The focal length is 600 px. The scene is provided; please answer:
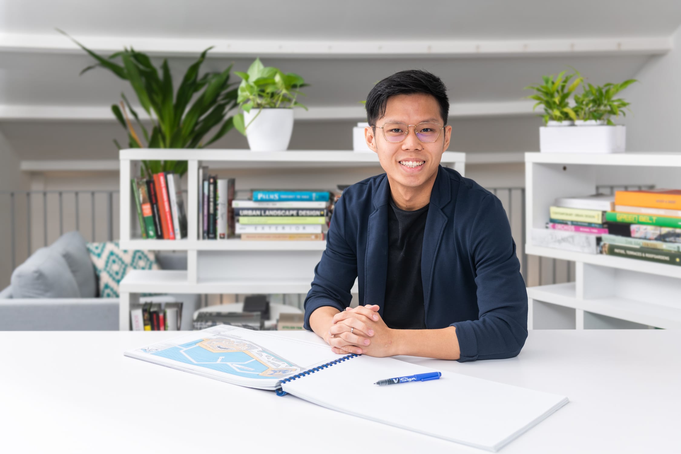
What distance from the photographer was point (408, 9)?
3379 mm

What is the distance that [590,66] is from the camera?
12.8 feet

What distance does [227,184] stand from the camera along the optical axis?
7.80 feet

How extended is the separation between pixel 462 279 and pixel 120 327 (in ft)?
5.08

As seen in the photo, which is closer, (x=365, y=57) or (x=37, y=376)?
(x=37, y=376)

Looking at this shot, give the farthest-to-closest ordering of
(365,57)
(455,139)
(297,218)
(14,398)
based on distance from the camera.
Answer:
(455,139)
(365,57)
(297,218)
(14,398)

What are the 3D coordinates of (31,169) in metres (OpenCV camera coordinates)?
(-2.30, -0.43, 4.49)

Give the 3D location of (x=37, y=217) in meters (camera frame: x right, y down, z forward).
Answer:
(-2.42, -0.08, 4.81)

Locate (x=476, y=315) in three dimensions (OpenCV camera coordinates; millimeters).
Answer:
(326, 211, 1441)

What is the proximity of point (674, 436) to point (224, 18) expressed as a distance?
3164 mm

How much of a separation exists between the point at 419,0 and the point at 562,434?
2957 mm

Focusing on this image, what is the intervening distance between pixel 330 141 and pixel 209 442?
377cm

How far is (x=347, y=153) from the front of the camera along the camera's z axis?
235 cm

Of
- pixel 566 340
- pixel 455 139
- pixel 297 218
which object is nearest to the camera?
pixel 566 340

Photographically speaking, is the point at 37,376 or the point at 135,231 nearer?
the point at 37,376

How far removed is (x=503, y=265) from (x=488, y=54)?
2.65 m

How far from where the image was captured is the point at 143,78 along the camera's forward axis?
367 cm

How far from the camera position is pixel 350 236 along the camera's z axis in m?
1.49

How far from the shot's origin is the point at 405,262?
58.2 inches

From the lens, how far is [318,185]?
4.70 metres

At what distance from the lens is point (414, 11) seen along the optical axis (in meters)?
3.39

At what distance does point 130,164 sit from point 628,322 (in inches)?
78.1

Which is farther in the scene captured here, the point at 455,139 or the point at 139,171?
the point at 455,139
